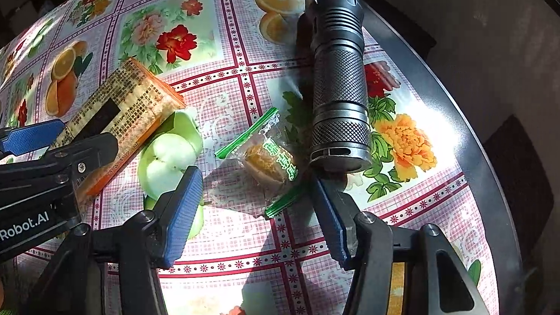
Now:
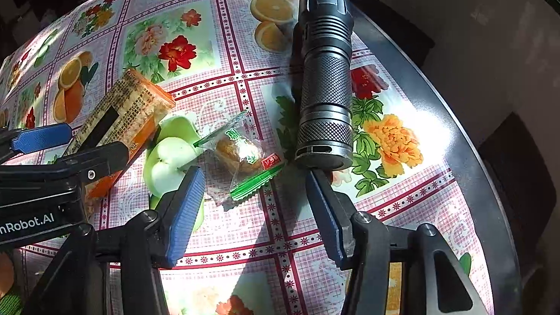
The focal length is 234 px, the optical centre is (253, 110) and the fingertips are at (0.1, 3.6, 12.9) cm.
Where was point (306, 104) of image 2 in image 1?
[321, 102]
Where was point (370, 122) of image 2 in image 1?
[382, 122]
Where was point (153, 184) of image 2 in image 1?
[148, 184]
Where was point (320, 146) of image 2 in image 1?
[338, 148]
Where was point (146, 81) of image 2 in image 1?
[149, 73]
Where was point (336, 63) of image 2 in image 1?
[350, 57]
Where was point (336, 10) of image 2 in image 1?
[346, 2]
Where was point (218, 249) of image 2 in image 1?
[219, 256]
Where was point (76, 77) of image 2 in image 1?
[69, 68]
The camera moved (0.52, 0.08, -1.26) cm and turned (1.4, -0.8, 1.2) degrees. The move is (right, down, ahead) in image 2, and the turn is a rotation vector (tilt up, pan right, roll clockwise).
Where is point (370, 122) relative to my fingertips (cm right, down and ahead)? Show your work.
In image 1: (382, 122)
Lens distortion: too large to triangulate
Depth ~ 14.5 cm
Right of the camera ~ 7.9 cm
Down from the camera ~ 0.8 cm
From the fingertips = (right, down, depth) - fingertips = (7.9, 0.8, 14.5) - (0.1, 3.6, 12.9) = (7.8, -2.8, 1.6) cm
Between the fingers? no
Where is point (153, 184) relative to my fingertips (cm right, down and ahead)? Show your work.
In image 1: (148, 184)
Lens distortion: too large to triangulate
Depth ~ 14.9 cm
Right of the camera ~ -7.1 cm
Down from the camera ~ 5.3 cm
From the fingertips = (right, down, depth) - fingertips = (-7.1, 5.3, 14.9) - (0.1, 3.6, 12.9) = (-7.2, 1.7, 2.0) cm
Between the fingers? no
